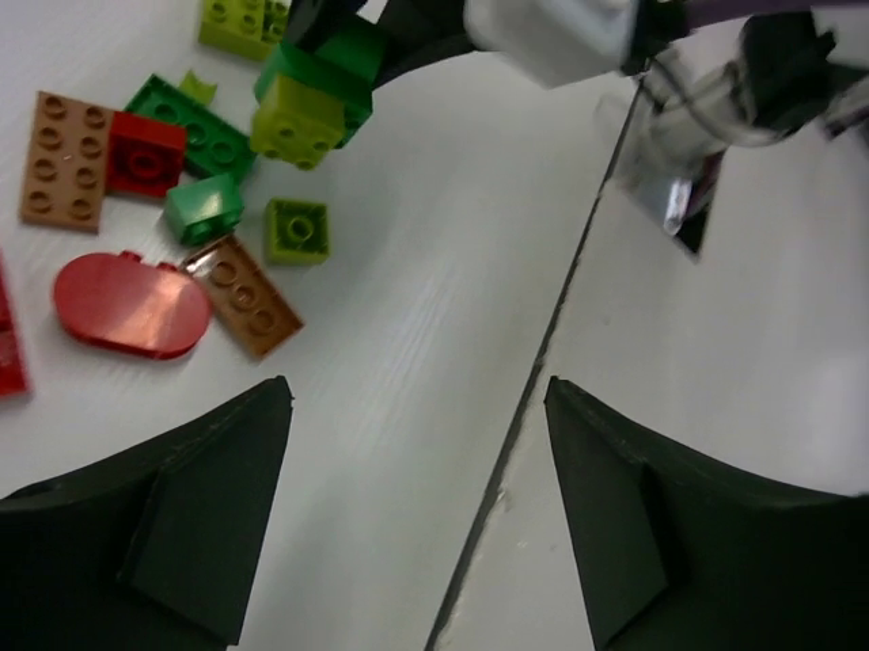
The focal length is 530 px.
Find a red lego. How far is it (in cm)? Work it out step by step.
Pixel: (145, 148)
Endpoints: (140, 194), (150, 120)
Span in pixels = √((150 - 140)² + (194 - 120)²) = 75 px
Physical span ≈ 3.7 cm
Depth = focal length × physical span / span in pixels = 530 × 3.7 / 75 = 26.1 cm
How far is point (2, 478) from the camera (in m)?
0.225
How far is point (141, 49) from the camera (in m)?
0.285
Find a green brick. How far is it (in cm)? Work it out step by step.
Pixel: (296, 224)
Endpoints: (265, 231), (327, 231)
Span in pixels = 327 - 265 = 62 px
Physical span ≈ 3.4 cm
Depth = focal length × physical span / span in pixels = 530 × 3.4 / 62 = 29.1 cm
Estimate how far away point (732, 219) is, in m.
0.553
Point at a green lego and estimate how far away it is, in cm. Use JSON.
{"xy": [219, 149], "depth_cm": 29.0}
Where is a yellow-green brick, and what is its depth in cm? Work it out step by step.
Pixel: (296, 129)
Endpoints: (258, 108), (338, 143)
Span in pixels = √((338 - 258)² + (143 - 108)²) = 87 px
Physical span ≈ 3.6 cm
Depth = focal length × physical span / span in pixels = 530 × 3.6 / 87 = 21.9 cm
